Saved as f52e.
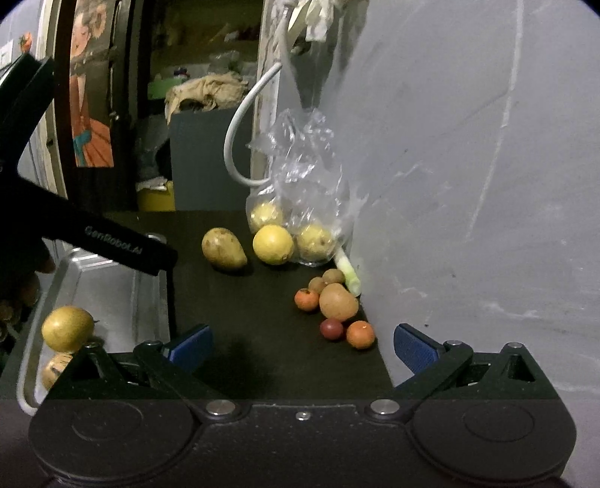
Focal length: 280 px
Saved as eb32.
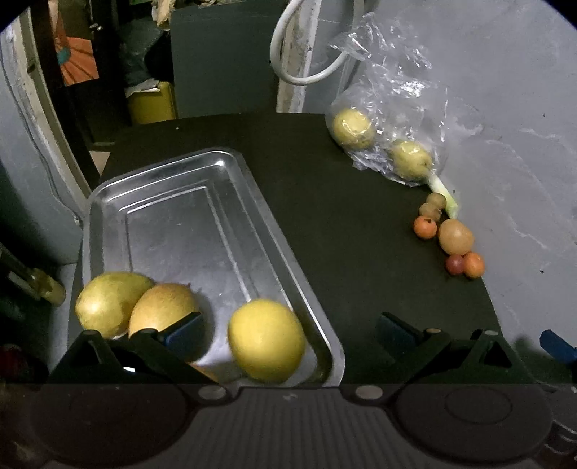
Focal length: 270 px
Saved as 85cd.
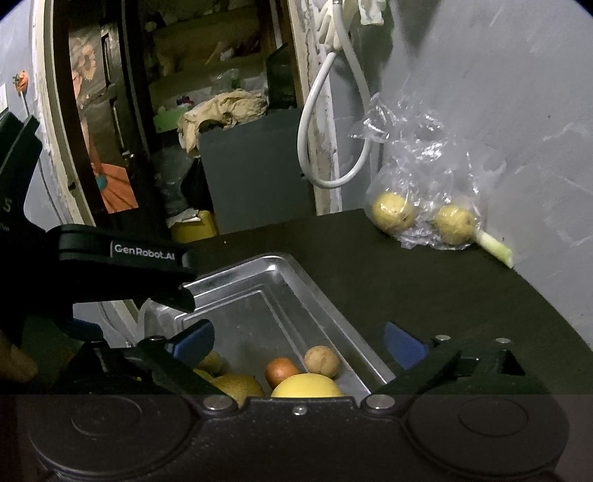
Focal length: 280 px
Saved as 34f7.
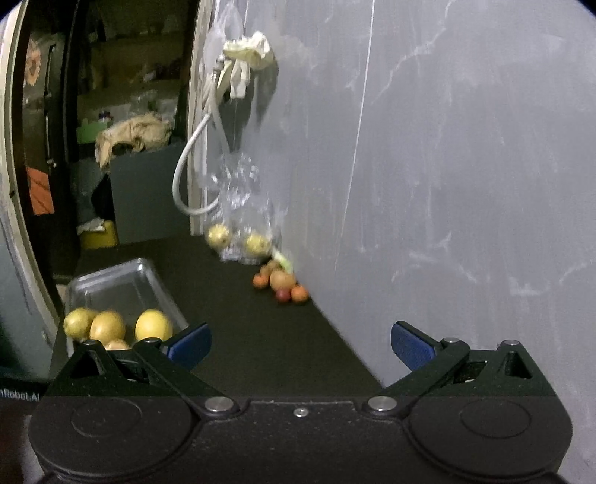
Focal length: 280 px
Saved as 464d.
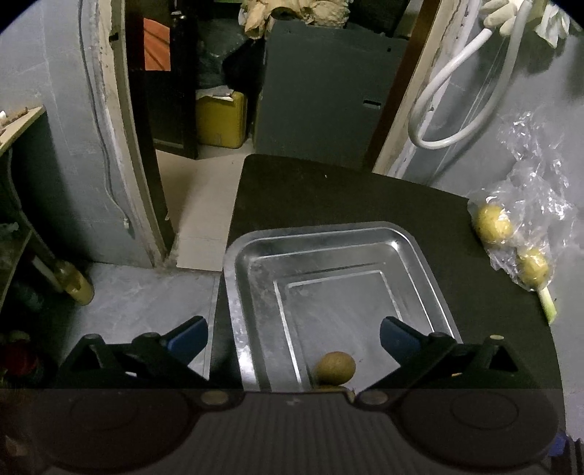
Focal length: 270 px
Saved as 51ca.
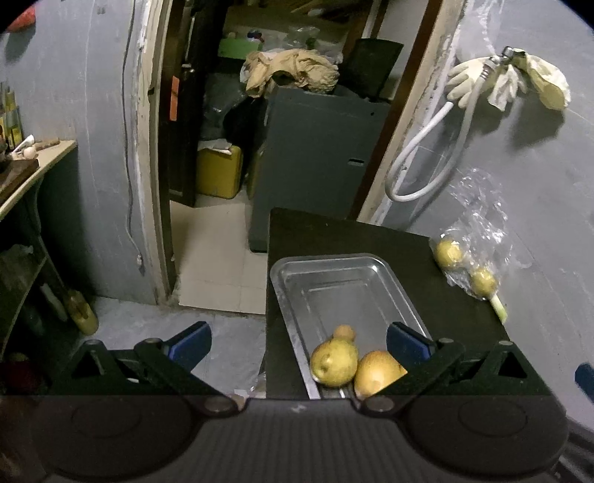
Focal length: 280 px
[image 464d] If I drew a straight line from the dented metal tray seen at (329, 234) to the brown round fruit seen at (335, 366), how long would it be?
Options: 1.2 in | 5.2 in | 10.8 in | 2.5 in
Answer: 5.2 in
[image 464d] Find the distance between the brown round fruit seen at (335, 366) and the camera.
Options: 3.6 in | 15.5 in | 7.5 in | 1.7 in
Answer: 7.5 in
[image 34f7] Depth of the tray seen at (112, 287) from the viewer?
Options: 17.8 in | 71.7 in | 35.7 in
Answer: 17.8 in
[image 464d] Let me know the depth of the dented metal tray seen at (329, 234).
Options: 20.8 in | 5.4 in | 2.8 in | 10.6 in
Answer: 10.6 in
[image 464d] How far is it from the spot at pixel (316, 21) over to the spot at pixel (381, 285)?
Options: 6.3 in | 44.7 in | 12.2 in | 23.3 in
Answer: 44.7 in
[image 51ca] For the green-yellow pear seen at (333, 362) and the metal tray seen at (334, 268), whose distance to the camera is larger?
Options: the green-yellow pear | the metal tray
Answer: the metal tray
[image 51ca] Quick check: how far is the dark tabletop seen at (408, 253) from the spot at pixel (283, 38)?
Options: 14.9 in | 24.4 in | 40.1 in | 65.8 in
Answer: 65.8 in
